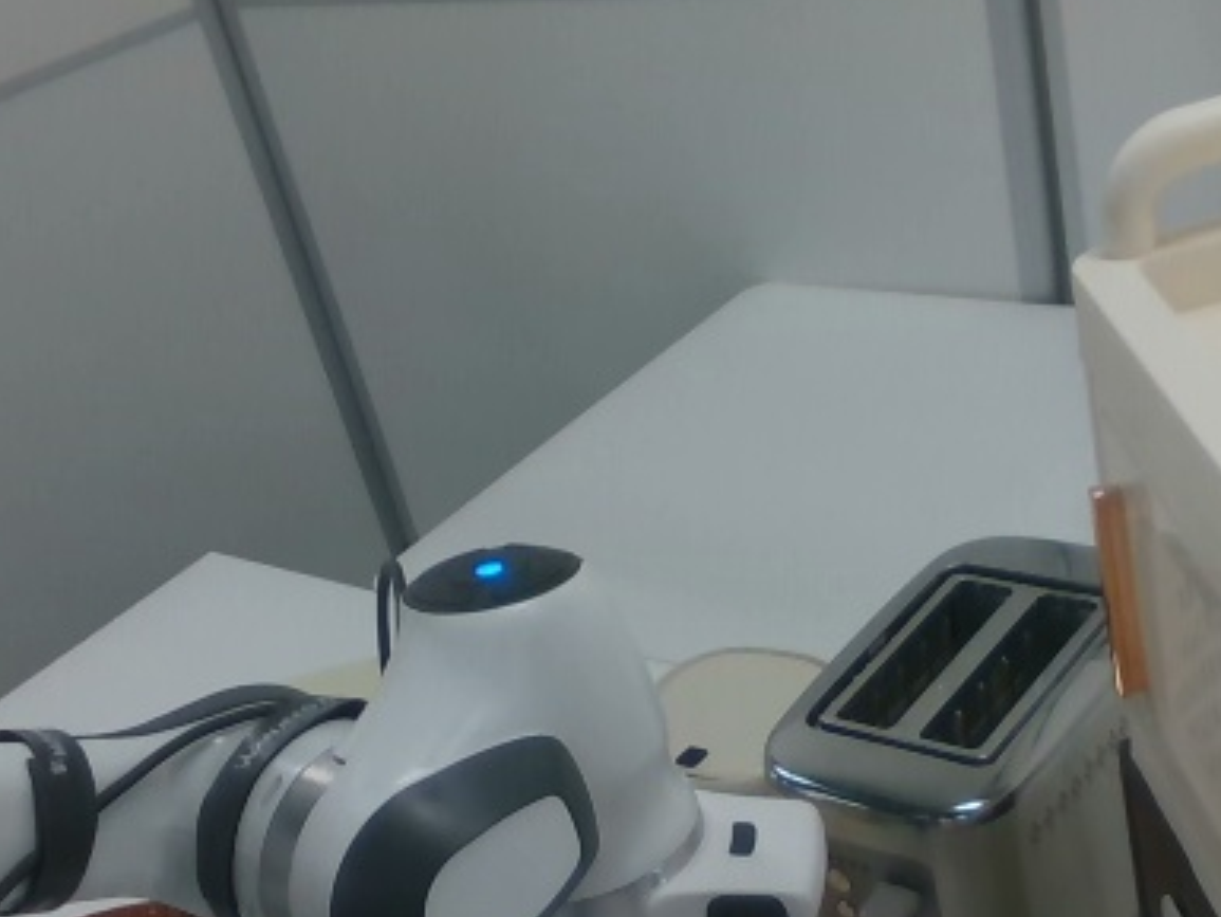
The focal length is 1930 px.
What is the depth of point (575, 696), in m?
0.714
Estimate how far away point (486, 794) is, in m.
0.683
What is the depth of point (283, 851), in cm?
68.5
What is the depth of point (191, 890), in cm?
73.6
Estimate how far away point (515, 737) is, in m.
0.701
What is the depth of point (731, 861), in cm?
77.1
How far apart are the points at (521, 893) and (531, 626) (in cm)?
9.6
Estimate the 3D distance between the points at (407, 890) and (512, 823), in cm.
4.4
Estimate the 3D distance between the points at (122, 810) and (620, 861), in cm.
18.9
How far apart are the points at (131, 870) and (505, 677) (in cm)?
16.4
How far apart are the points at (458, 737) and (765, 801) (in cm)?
16.7
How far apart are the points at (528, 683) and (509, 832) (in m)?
0.056
